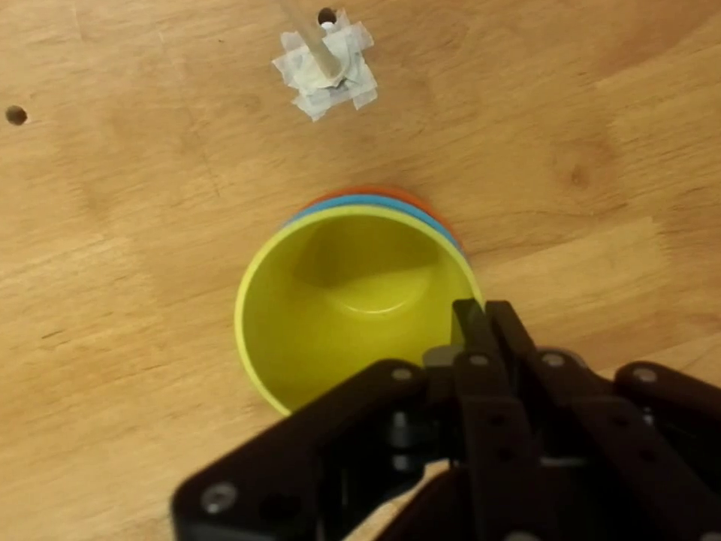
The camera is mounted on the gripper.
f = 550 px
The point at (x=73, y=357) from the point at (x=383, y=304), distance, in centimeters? 16.9 centimetres
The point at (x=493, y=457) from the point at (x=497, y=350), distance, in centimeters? 5.0 centimetres
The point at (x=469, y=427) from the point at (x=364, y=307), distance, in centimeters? 16.9 centimetres
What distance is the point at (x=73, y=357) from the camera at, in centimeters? 29.8 centimetres
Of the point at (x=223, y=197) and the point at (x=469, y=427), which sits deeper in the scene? the point at (x=223, y=197)
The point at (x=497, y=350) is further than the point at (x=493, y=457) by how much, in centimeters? 4.8 centimetres
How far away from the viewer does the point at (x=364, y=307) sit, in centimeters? 26.3 centimetres
